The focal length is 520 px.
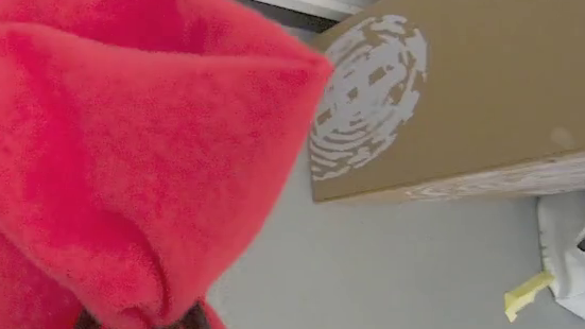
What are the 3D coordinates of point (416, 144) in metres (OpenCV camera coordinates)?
(0.136, -0.021, 0.662)

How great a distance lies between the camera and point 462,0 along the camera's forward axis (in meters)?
0.641

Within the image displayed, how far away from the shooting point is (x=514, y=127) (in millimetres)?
575

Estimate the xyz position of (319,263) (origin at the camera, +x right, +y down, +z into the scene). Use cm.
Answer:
(3.1, 12.3, 67.1)

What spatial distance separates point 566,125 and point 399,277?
11.55 inches

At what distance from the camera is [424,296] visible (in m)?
0.765

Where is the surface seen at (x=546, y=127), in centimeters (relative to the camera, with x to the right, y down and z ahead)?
(22.1, -3.1, 55.0)

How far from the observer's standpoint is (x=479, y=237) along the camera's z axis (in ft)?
2.833

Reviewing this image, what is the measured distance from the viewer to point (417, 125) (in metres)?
0.662

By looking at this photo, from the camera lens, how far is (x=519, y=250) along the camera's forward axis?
2.998ft

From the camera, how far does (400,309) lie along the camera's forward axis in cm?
73.3

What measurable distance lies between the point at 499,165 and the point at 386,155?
0.129 metres

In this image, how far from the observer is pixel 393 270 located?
0.744 metres

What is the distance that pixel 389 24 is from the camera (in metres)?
0.702
